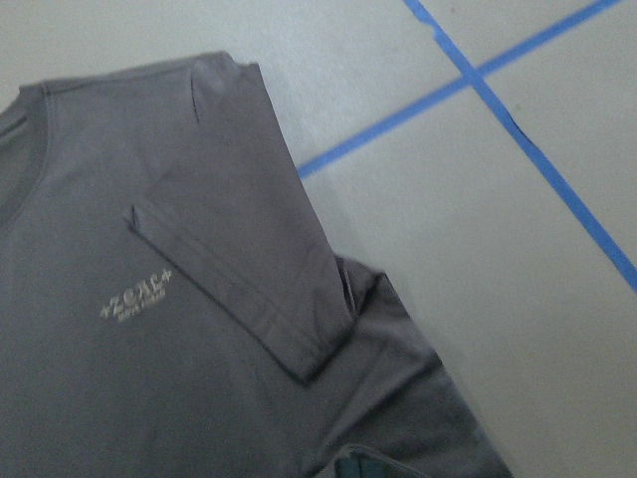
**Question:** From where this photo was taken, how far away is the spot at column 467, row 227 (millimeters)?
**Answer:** 305

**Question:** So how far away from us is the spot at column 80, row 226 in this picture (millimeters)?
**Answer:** 326

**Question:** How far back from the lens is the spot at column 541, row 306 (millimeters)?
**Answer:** 284

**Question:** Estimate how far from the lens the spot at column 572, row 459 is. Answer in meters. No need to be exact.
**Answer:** 0.26

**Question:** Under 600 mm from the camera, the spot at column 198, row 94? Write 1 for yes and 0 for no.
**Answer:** 1

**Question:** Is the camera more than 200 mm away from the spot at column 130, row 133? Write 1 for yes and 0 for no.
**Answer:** 1

